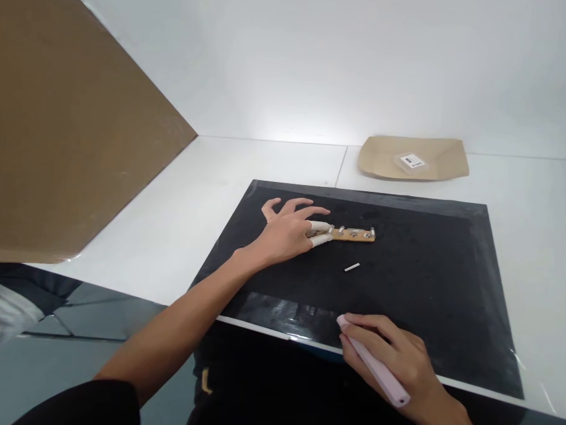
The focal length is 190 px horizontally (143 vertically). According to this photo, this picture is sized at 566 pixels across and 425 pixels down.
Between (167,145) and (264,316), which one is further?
(167,145)

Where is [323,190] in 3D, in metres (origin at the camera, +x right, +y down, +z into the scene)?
(0.083, -0.059, 0.389)

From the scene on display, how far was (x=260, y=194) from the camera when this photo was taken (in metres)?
0.413

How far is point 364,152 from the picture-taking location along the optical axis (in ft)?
1.273

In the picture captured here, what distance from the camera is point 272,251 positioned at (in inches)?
10.18

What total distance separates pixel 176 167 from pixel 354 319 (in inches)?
21.30

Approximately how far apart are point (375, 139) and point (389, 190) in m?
0.143

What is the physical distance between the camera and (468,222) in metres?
0.296

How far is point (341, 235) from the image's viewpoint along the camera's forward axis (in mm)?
319

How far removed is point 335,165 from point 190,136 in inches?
15.72

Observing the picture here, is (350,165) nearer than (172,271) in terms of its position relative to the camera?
No

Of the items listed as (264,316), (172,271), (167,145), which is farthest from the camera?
(167,145)

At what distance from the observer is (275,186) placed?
16.46 inches

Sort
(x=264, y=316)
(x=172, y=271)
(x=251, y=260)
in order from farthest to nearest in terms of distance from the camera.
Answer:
(x=172, y=271)
(x=264, y=316)
(x=251, y=260)

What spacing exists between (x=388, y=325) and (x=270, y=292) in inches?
6.58

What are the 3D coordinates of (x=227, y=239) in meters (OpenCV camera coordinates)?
(-0.101, 0.065, 0.369)

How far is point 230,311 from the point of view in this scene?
30.0cm

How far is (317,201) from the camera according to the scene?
38.3cm

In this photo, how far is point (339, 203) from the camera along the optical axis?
1.194ft

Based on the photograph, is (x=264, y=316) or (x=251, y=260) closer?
(x=251, y=260)

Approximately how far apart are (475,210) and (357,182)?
20.9 cm

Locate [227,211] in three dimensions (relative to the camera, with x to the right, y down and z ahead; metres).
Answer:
(-0.110, -0.003, 0.403)

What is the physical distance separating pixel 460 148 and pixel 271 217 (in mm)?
392
